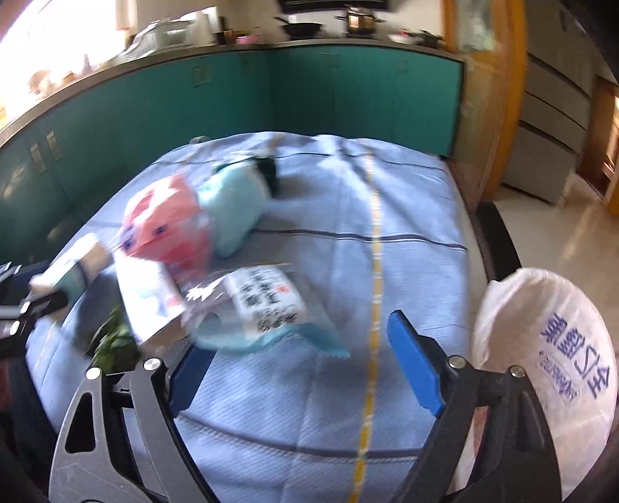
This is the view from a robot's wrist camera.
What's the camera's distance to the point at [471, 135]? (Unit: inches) 38.9
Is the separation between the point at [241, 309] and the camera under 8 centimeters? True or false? False.
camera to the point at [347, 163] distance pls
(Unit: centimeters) 29.5
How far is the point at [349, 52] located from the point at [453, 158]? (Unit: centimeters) 98.1
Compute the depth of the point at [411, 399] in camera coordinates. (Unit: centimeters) 10.8
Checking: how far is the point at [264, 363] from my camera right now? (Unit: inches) 5.2
